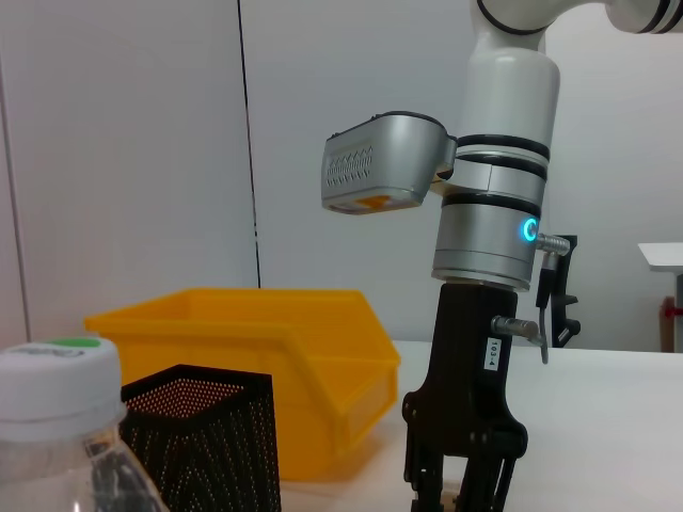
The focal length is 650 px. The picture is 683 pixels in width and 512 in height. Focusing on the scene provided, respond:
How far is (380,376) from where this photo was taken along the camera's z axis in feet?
1.705

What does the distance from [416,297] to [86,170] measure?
444mm

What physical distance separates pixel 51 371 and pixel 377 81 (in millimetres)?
750

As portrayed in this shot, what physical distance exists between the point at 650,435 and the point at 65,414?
1.626 feet

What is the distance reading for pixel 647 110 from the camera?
2356 mm

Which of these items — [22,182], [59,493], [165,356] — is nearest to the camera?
[59,493]

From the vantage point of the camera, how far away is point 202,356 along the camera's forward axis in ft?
1.588

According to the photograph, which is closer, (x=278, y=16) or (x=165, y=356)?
(x=165, y=356)

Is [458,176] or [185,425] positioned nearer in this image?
[185,425]

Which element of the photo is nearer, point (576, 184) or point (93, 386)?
point (93, 386)

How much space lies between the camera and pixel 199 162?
802 millimetres

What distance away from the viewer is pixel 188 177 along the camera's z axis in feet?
2.563

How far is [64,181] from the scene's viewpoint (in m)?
0.609

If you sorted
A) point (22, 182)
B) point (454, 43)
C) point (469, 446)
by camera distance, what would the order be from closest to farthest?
1. point (469, 446)
2. point (22, 182)
3. point (454, 43)

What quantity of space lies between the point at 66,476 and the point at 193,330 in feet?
1.090

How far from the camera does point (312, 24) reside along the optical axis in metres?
0.858

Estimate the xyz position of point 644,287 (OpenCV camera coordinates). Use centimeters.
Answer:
(115.7, 10.7, 245.5)

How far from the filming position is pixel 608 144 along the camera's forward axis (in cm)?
241.2

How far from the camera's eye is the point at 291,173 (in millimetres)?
900

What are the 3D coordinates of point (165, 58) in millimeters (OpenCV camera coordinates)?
(-192, -229, 746)

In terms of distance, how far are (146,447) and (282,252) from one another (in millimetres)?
607

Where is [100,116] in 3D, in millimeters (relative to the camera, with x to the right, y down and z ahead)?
(-232, -141, 651)

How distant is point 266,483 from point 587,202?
2346 millimetres
